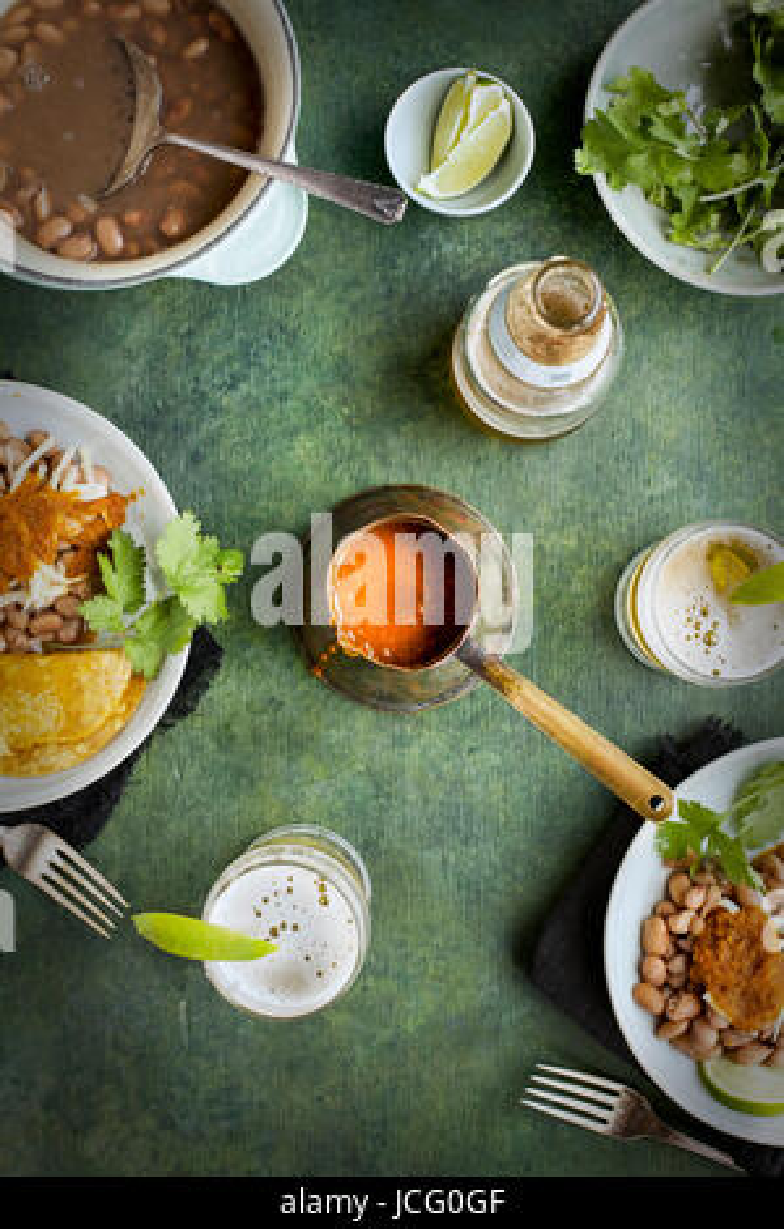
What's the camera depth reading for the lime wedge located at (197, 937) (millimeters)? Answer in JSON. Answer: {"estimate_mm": 751}
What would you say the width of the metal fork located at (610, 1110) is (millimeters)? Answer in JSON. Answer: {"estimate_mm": 28}
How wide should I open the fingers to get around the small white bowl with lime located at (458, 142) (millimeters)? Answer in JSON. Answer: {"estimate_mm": 76}
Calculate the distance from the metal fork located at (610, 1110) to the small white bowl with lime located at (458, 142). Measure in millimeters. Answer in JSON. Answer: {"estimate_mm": 507}
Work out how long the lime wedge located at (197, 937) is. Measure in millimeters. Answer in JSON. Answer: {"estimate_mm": 70}
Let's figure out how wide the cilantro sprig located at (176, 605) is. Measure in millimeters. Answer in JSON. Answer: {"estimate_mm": 71}
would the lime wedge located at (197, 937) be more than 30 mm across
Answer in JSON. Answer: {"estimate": false}
